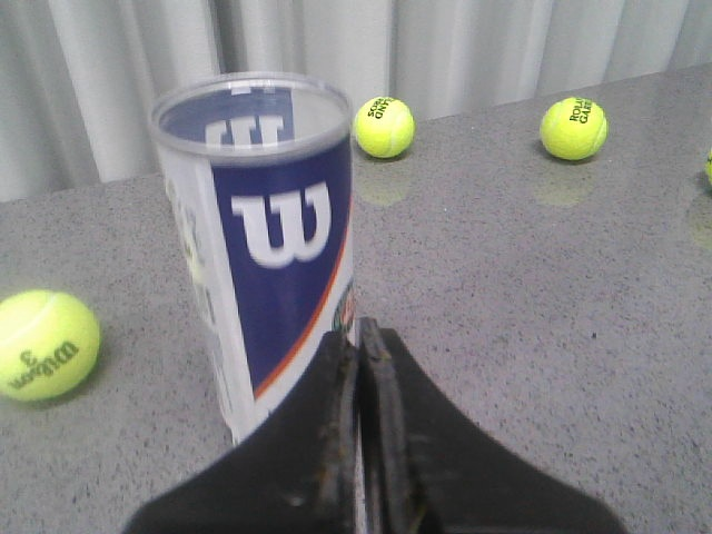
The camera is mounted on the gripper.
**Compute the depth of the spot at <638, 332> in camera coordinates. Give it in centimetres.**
I'd estimate 38.8 cm.

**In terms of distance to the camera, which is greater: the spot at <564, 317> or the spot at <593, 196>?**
The spot at <593, 196> sits farther back.

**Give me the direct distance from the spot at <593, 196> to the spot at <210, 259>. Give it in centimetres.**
Straight line: 44.1 cm.

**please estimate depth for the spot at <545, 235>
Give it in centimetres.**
It's roughly 48.5 cm from the lens.

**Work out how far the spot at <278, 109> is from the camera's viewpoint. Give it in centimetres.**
Estimated at 23.3 cm.

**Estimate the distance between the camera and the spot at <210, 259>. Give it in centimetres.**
The spot at <210, 259> sits about 20.5 cm away.

